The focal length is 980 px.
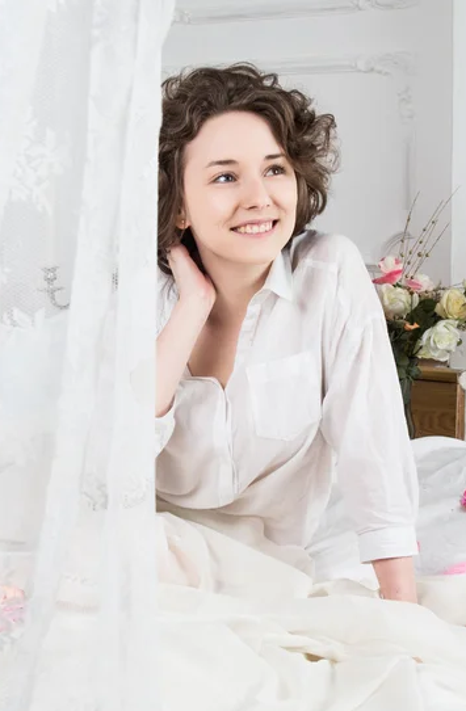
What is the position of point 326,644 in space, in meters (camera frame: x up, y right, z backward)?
(-0.33, 0.11, -1.11)

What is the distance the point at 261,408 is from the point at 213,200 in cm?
31

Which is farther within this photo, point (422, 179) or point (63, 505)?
point (422, 179)

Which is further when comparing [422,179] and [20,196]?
[422,179]

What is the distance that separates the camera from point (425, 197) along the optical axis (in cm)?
347

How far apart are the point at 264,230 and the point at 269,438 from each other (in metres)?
0.30

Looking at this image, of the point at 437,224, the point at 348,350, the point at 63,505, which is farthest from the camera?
the point at 437,224

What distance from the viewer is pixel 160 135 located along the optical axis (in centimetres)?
140

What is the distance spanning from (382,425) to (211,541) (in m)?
0.29

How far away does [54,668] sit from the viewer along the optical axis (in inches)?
26.6

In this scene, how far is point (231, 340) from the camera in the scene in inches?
59.2

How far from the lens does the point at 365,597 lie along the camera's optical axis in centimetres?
118

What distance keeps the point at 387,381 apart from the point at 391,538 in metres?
0.23

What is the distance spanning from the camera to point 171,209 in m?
1.43

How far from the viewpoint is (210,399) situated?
1.45m

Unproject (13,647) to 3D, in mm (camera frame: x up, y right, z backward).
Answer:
(-197, -148, -661)

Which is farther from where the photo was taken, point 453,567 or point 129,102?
point 453,567

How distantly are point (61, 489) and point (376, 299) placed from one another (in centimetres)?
88

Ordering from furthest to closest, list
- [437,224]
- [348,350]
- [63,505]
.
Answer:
[437,224]
[348,350]
[63,505]

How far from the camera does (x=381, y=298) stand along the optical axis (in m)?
2.93

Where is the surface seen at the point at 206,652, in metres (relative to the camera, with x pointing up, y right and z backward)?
(-0.31, -0.03, -1.01)

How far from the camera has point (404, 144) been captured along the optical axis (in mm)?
3505

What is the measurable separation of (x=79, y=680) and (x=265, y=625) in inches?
18.6
